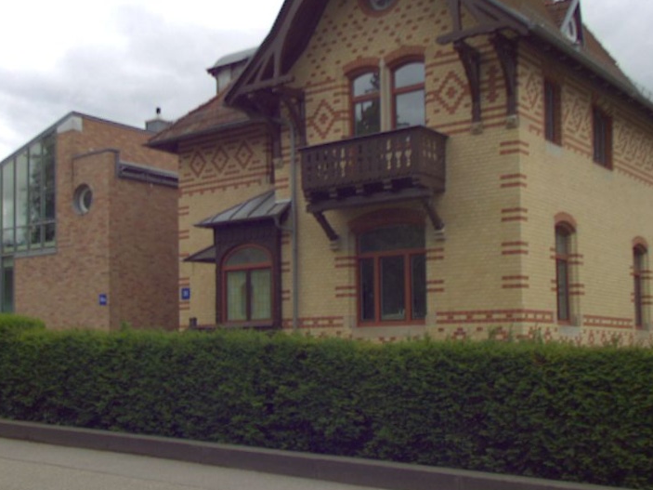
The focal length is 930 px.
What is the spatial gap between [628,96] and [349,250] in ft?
24.2

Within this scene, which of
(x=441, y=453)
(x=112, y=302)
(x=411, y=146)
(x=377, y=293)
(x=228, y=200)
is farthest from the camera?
(x=112, y=302)

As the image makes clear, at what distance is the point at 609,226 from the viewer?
22.3 m

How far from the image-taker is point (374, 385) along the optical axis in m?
9.54

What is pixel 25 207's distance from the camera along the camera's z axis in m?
32.3

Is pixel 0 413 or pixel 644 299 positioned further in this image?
pixel 644 299

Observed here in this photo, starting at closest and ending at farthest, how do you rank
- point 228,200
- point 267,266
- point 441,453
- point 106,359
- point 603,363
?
point 603,363, point 441,453, point 106,359, point 267,266, point 228,200

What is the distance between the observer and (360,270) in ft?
66.7

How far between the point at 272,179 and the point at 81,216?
7.22 meters

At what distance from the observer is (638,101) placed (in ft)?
75.3

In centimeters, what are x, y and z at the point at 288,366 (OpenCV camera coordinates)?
(-43, 131, 1025)

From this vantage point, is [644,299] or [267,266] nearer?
[267,266]

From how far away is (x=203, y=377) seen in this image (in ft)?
35.6

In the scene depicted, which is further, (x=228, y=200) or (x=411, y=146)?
(x=228, y=200)

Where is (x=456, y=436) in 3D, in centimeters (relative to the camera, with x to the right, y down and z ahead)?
(123, 178, 902)

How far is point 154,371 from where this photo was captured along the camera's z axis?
11.2 meters

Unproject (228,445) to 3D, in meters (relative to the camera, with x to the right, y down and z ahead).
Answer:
(-1.13, 2.23, 10.46)

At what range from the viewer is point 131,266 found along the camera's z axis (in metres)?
27.0

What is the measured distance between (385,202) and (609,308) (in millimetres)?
6368

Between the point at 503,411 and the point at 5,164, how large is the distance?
956 inches

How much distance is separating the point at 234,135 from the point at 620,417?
55.9 ft

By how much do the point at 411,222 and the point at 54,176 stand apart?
13.3 metres

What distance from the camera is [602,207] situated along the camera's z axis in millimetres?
21906
